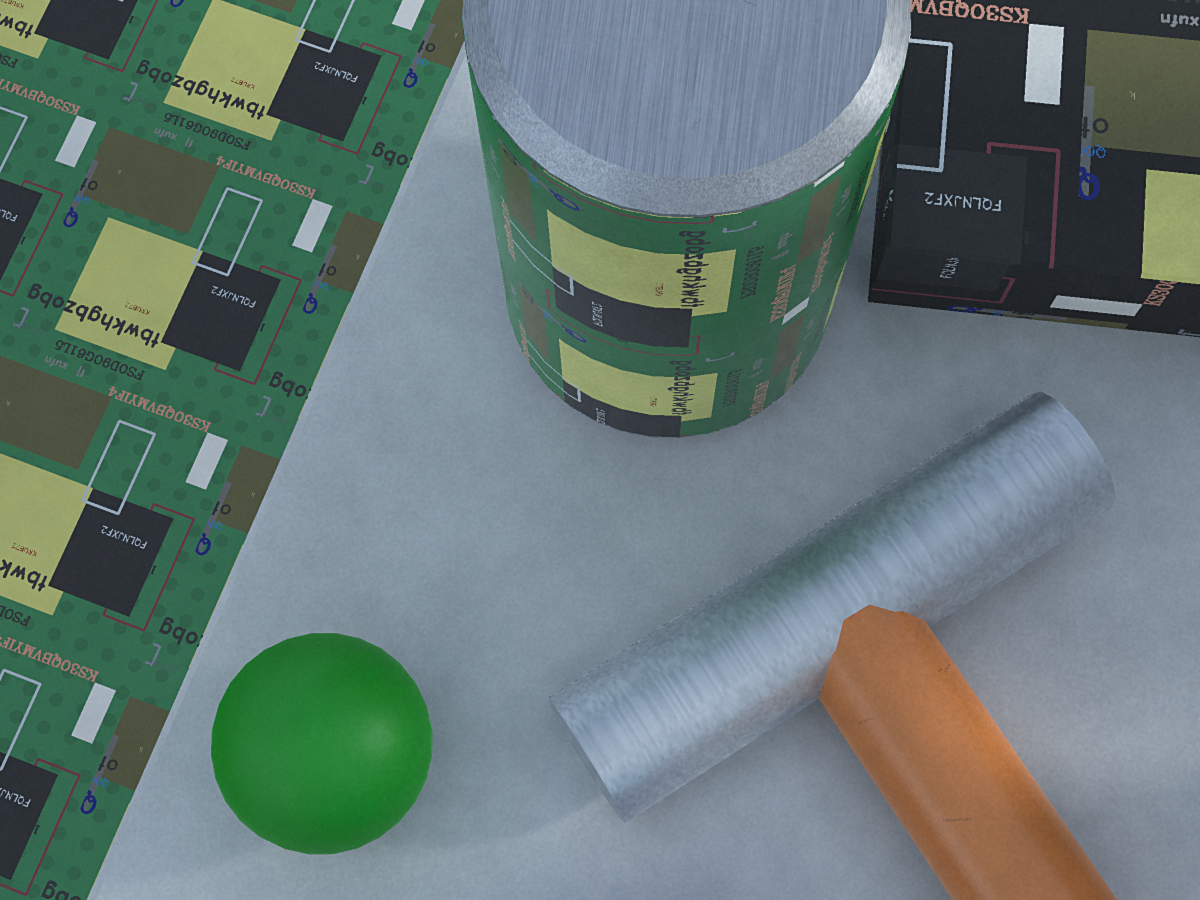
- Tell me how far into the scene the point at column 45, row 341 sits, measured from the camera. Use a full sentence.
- From the viewpoint of this photo, the point at column 45, row 341 is 1360 millimeters away.
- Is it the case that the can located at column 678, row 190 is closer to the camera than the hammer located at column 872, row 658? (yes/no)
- Yes
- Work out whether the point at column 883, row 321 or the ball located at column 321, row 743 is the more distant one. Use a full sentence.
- Of the two, the point at column 883, row 321 and the ball located at column 321, row 743, the farther is the point at column 883, row 321.
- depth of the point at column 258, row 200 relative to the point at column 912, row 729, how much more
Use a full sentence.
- How much farther the point at column 258, row 200 is than the point at column 912, row 729 from the camera: 1029 millimeters.
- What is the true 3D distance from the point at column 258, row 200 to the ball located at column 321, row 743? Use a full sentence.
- The point at column 258, row 200 and the ball located at column 321, row 743 are 1083 millimeters apart.
